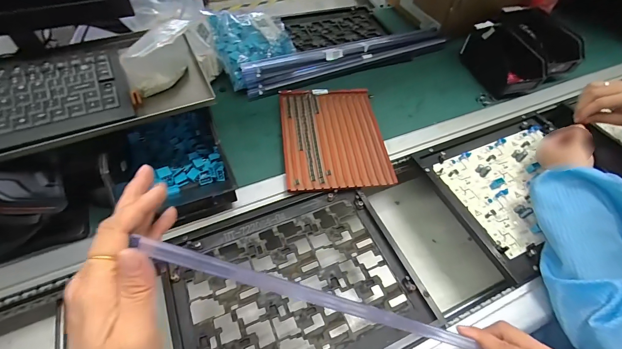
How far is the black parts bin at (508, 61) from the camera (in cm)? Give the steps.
Edge pixels: (472, 31), (531, 90)
True size ≈ 18.6 cm
Size in pixels = sqrt((531 - 472)^2 + (90 - 31)^2) = 83 px
Focal length ≈ 300 px
Depth = focal length * true size / size in pixels = 300 * 18.6 / 83 = 67.2 cm
